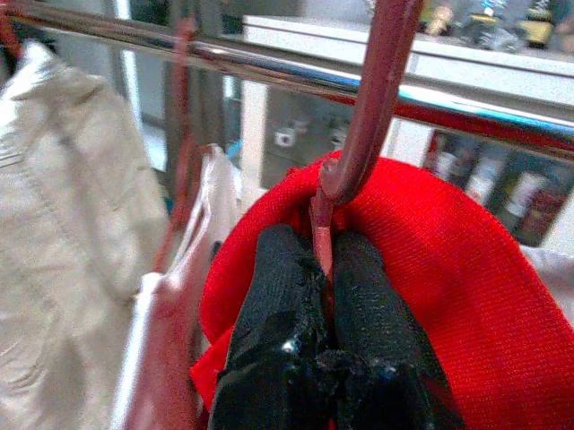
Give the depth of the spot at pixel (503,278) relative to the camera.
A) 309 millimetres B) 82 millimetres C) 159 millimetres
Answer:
B)
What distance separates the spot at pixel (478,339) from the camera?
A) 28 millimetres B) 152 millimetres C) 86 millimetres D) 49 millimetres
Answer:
C)
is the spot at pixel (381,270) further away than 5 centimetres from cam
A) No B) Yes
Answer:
B)
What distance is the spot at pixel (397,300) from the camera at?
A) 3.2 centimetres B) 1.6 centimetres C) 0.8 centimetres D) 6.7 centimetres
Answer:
D)
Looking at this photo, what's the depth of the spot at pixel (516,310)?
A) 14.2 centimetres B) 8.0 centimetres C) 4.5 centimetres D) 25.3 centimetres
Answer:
B)
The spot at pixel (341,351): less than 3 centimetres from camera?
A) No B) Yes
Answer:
A)
